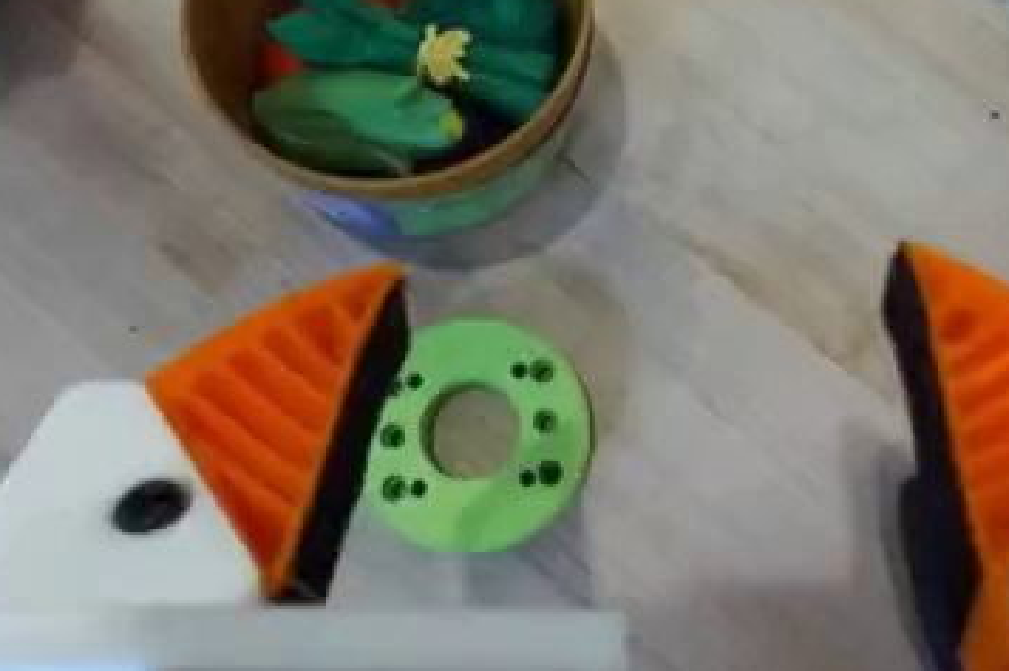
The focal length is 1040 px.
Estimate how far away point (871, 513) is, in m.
0.400
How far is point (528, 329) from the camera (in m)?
0.420
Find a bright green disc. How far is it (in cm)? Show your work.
Position in the image: (463, 516)
Endpoints: (447, 551), (521, 328)
Apparent size = √((521 - 447)² + (551 - 328)²) = 235 px
Real size ≈ 8.6 cm
Distance from the camera = focal length · real size / apparent size = 1040 · 8.6 / 235 = 38.1 cm
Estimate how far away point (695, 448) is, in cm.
40.7
